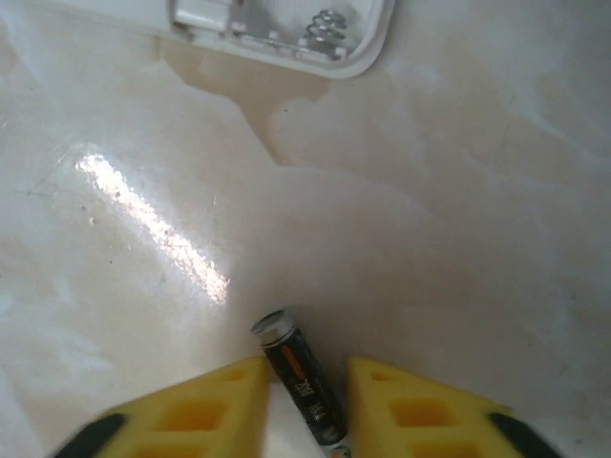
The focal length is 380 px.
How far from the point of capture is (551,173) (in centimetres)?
7.6

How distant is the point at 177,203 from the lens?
88 mm

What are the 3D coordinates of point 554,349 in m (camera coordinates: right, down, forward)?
(0.057, 0.027, 0.085)

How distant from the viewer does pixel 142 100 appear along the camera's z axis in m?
0.083

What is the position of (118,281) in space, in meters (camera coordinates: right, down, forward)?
(-0.047, 0.012, 0.095)

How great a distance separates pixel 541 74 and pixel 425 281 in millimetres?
47

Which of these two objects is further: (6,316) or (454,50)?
(6,316)

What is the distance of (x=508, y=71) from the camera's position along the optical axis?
0.072 metres

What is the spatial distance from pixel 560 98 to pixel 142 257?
9.7 centimetres

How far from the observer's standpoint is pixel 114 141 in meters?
0.086

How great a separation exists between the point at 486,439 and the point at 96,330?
9.3 centimetres

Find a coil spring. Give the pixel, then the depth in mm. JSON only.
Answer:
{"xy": [326, 21], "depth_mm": 74}

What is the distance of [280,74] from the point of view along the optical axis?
7.8 centimetres

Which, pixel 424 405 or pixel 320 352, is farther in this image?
pixel 320 352

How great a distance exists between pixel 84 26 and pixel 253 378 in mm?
83

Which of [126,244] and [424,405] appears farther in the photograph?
[126,244]

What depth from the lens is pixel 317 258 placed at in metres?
0.087

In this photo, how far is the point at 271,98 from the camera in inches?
3.12
